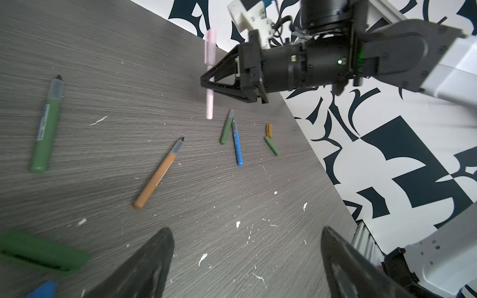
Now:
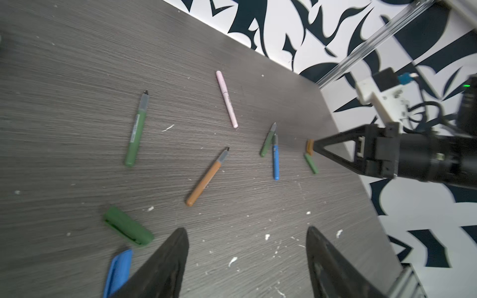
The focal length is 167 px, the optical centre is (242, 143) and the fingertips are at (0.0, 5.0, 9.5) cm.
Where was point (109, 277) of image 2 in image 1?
out of view
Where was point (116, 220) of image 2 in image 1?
[21, 249]
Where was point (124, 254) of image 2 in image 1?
[41, 291]
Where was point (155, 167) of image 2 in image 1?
[83, 169]
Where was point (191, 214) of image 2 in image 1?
[144, 217]
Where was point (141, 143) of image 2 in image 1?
[57, 142]
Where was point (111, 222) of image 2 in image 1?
[12, 252]
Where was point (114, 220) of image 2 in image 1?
[19, 249]
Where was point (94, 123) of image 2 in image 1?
out of view
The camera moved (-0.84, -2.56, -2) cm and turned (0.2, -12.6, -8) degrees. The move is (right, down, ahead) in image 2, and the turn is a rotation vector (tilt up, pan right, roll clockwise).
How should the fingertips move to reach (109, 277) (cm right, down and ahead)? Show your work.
In image 1: out of view, so can't triangulate
Depth by eye ~ 16.5 cm
Right of the camera ~ -13.3 cm
Down from the camera ~ 12.5 cm
From the fingertips = (right, down, depth) - fingertips = (-13.3, 12.5, 16.5) - (0.0, 5.0, 9.5) = (-13.3, 7.5, 7.0) cm
Between the fingers? no
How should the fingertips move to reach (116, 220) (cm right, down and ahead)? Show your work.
In image 1: (21, 249)
Lens distortion: small
With the camera's turn undone = (21, 249) rotated by (-0.2, 12.6, 8) degrees = (91, 204)
Disparity in x = 91 - 116 = -25 px
Pixels from centre = 91 - 242 = -151 px
Depth = (focal length * move right - pixels from centre * move ahead) / disparity = (167 * (-0.84) - (-151) * (-2)) / (-25) = (-140.28 - 302) / (-25) = -442.28 / (-25) = 17.7 cm
Right of the camera ~ -13.5 cm
Down from the camera ~ 7.7 cm
From the fingertips = (right, down, depth) - fingertips = (-13.5, 7.7, 17.7) - (0.0, 5.0, 9.5) = (-13.5, 2.7, 8.2) cm
Between the fingers? no
